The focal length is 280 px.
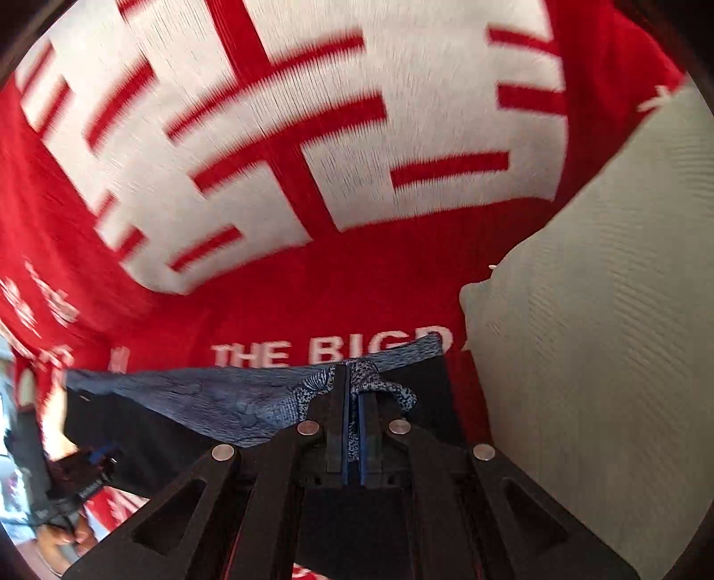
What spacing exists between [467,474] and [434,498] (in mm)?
17

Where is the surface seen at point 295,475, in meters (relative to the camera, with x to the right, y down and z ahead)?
(-0.015, 0.046, 0.062)

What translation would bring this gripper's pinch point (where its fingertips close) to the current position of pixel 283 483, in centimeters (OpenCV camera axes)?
(-1.8, 0.8, -7.3)

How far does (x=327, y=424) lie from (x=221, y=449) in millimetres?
35

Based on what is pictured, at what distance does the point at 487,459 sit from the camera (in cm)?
6.0

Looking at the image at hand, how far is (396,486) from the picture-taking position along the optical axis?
0.211 feet

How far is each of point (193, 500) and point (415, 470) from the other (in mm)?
60

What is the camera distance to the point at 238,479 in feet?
0.197

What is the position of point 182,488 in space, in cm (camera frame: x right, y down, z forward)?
(-4.5, 4.8, 4.9)

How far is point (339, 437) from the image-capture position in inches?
3.03

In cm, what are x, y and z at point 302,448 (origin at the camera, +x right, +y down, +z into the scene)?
(-1.5, 4.2, 7.2)

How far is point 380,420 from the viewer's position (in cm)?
8.6

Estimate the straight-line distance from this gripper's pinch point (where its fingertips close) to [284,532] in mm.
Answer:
89

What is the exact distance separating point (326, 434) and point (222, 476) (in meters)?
0.035

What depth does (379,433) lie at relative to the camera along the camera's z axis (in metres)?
0.079

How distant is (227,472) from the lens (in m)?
0.058

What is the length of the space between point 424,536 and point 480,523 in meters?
0.018

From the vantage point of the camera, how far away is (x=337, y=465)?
0.067m

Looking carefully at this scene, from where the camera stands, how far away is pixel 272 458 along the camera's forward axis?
6.5 centimetres
